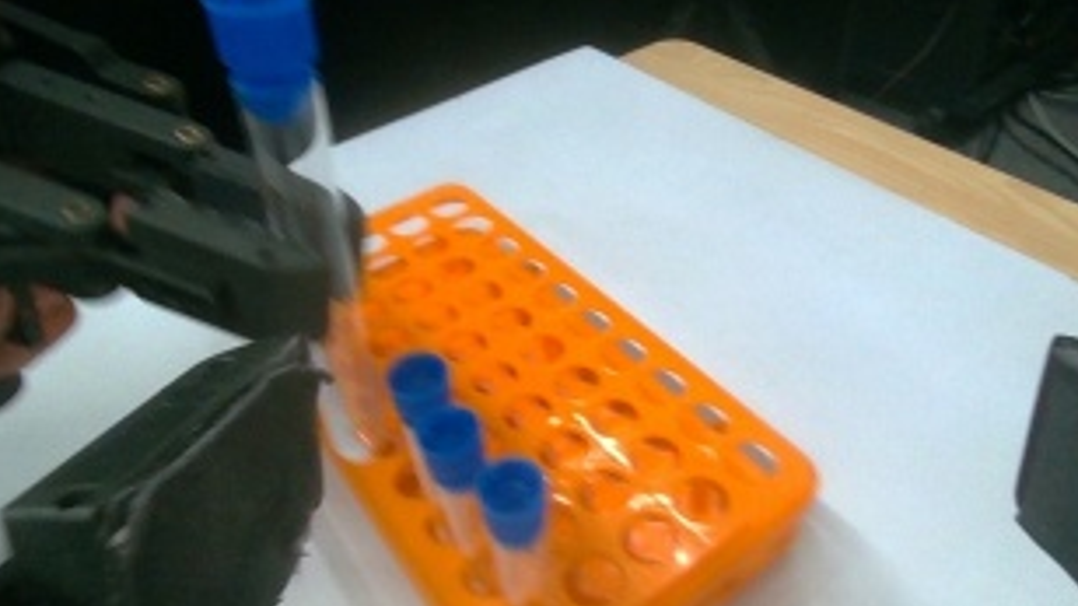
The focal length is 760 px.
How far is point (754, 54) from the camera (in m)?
1.569
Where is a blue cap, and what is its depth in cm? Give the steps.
Pixel: (512, 481)
Endpoints: (511, 460), (511, 544)
Apparent size = 544 - 460 = 84 px
Physical size ≈ 1.9 cm
Depth = focal length · physical size / apparent size = 760 · 1.9 / 84 = 17.2 cm
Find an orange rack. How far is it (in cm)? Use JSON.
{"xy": [680, 485], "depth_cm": 25.1}
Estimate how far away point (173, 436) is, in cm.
6.4
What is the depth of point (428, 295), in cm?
32.9
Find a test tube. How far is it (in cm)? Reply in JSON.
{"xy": [260, 8], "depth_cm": 12.1}
